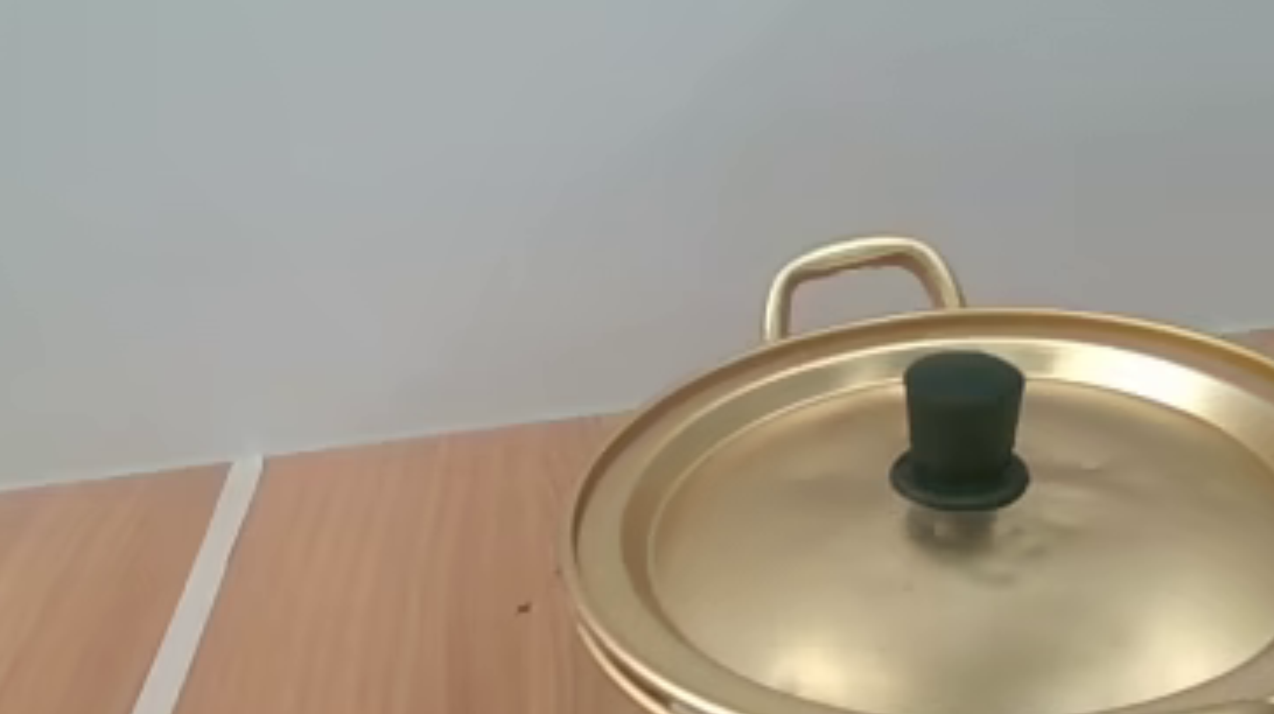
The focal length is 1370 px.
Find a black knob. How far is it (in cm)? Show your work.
Pixel: (960, 467)
Edges: (960, 351), (960, 509)
Size in the image = 509 - 351 = 158 px
Real size ~ 3.3 cm
Distance from the camera = focal length * real size / size in the image = 1370 * 3.3 / 158 = 28.6 cm
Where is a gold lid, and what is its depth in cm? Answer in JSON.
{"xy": [1216, 533], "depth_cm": 26.9}
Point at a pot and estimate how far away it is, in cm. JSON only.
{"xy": [992, 607], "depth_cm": 25.4}
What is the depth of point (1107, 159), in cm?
45.1
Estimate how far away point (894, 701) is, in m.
0.239
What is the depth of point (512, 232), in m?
0.458
